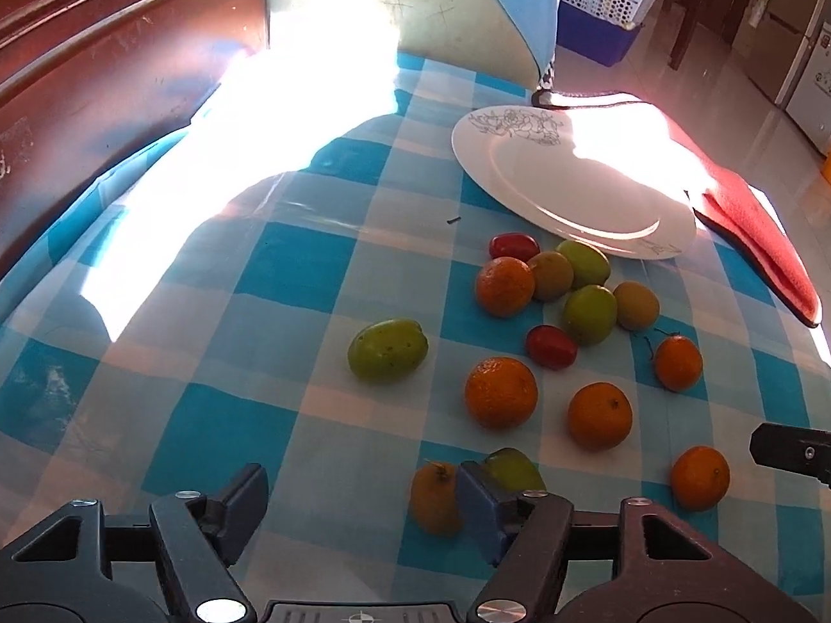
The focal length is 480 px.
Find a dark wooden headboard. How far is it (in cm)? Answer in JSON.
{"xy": [132, 6], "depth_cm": 23.7}
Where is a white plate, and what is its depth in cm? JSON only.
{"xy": [605, 179], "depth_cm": 34.2}
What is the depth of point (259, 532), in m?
0.186
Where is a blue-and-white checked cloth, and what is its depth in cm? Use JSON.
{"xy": [168, 340], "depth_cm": 23.5}
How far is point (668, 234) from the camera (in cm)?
29.5
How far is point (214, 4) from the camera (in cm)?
33.2
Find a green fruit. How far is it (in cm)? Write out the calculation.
Pixel: (388, 349)
Edge pixels: (348, 361), (427, 341)
Span in the image = sqrt((427 - 348)^2 + (361 - 341)^2) = 81 px
Physical span: about 3.7 cm
Distance = focal length * physical span / span in the image = 480 * 3.7 / 81 = 21.9 cm
